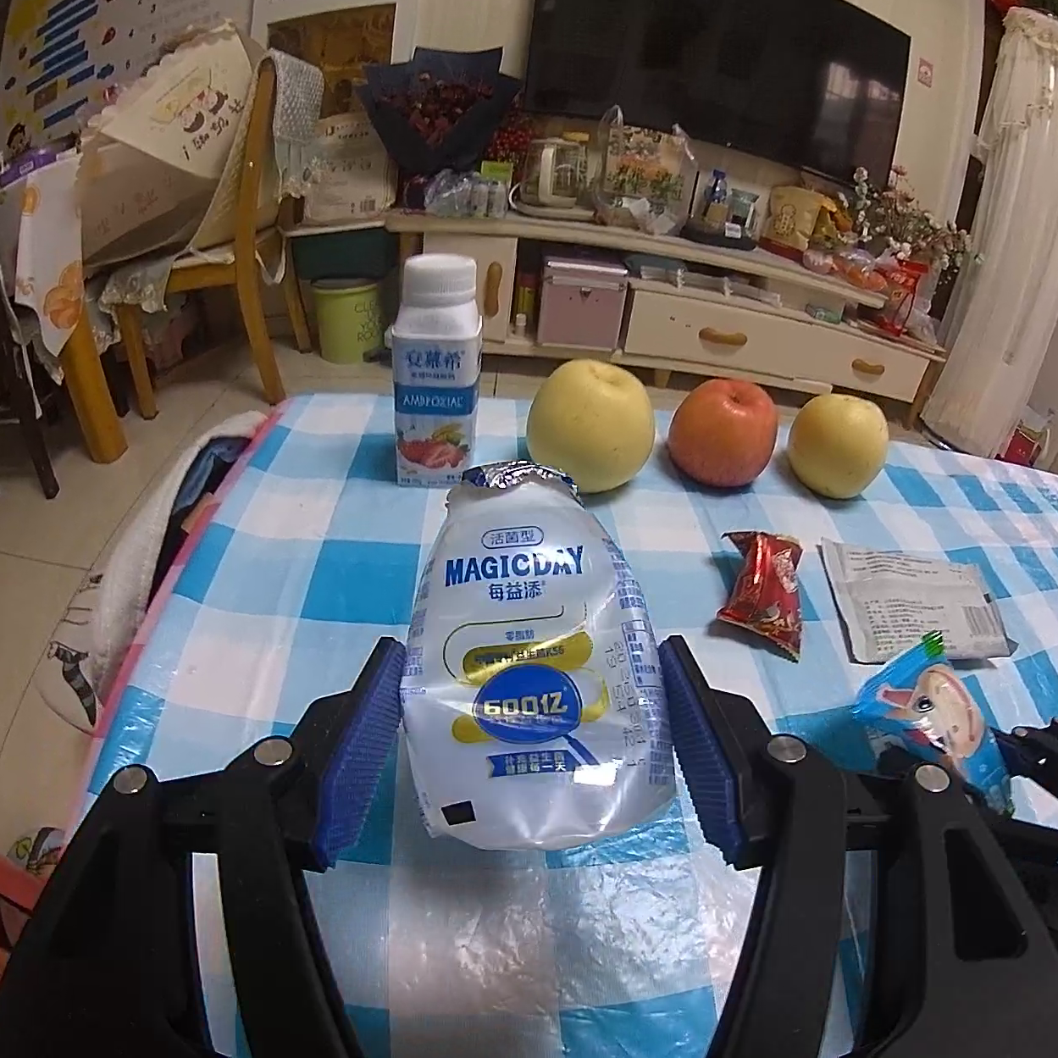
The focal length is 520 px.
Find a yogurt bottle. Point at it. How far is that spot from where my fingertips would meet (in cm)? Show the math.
Where the fingertips would meet: pixel (536, 653), depth ≈ 13.1 cm
Yogurt bottle: pixel (437, 333), depth ≈ 26.2 cm
Ahead = object depth − fingertip depth = 26.2 − 13.1 = 13.1 cm
Right of the fingertips ≈ -5.2 cm
Down from the fingertips ≈ -13.2 cm
Straight-line distance = √(ahead² + right² + down²) = √(13.1² + (-5.2)² + (-13.2)²) = 19.3 cm
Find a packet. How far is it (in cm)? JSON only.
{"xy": [535, 727], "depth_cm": 9.8}
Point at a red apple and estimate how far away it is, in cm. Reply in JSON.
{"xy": [724, 429], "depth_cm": 32.3}
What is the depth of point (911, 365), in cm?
134.7
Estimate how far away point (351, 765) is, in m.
0.08
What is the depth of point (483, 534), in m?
0.14
